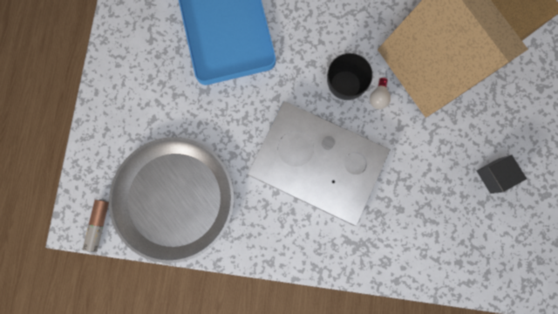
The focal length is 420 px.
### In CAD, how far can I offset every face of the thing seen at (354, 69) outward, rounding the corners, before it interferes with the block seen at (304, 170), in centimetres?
~3.3 centimetres

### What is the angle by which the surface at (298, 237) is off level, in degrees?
~0 degrees

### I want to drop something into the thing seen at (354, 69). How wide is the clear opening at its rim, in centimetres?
~5.5 centimetres

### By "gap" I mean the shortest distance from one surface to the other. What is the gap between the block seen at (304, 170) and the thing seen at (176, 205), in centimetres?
~2.2 centimetres

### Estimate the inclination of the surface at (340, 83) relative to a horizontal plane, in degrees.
~0 degrees

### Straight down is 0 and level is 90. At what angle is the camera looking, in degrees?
~8 degrees

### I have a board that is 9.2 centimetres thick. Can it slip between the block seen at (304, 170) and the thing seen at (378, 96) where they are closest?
no

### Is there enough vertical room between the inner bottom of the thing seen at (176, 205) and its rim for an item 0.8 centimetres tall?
yes

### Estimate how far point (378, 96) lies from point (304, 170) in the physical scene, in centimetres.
~13.5 centimetres

